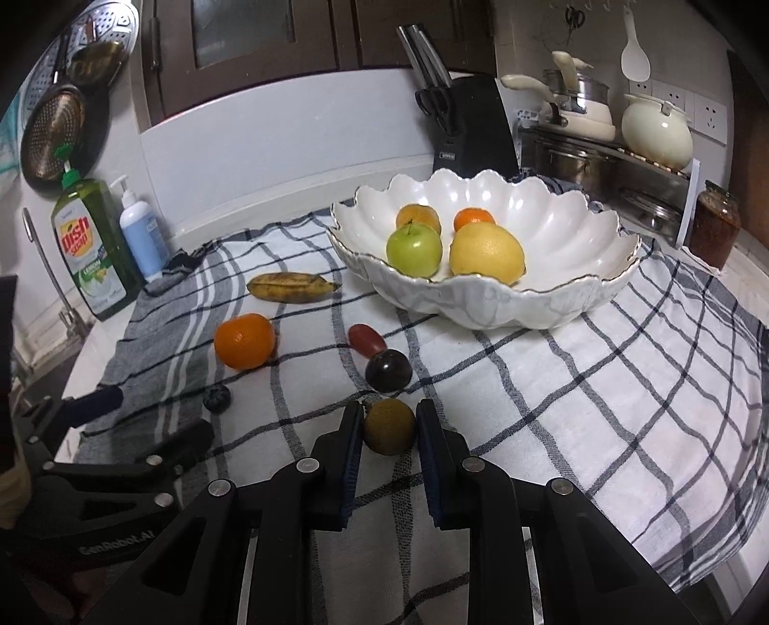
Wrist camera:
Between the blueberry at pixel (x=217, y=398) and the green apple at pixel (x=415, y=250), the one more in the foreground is the blueberry.
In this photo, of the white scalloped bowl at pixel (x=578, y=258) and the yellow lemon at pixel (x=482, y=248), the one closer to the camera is the yellow lemon.
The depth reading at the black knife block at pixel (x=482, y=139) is 415 mm.
